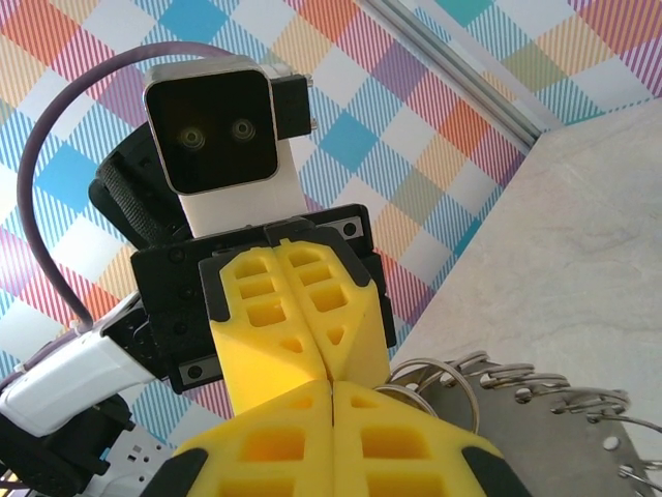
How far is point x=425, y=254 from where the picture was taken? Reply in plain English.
Point x=425, y=254 is at a depth of 82.8 centimeters.

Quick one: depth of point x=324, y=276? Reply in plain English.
Judging by eye, point x=324, y=276 is 13.1 centimeters from the camera.

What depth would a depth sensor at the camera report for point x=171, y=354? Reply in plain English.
Point x=171, y=354 sits 16.7 centimeters from the camera.

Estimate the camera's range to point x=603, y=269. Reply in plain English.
Along the camera's viewing axis, point x=603, y=269 is 47.1 centimeters out.

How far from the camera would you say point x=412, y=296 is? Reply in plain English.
Judging by eye, point x=412, y=296 is 82.7 centimeters from the camera.

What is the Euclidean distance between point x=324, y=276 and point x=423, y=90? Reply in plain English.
From point x=324, y=276 to point x=423, y=90 it is 77.5 centimeters.

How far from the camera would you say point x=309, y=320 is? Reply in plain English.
In this image, the depth of point x=309, y=320 is roughly 11.1 centimeters.

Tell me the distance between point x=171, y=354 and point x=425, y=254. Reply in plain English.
As the crow flies, point x=171, y=354 to point x=425, y=254 is 71.4 centimeters.

